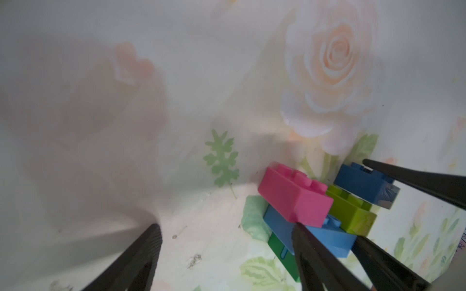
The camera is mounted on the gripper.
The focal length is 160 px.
am i left of the pink brick located at x=295, y=194
Reply YES or NO. Answer: YES.
In the direction the gripper is pointing, how far off is the pink brick located at x=295, y=194? Answer: 0.011 m.
Wrist camera view: which way, up or down, to aim the gripper at the pink brick located at x=295, y=194? Answer: Up.
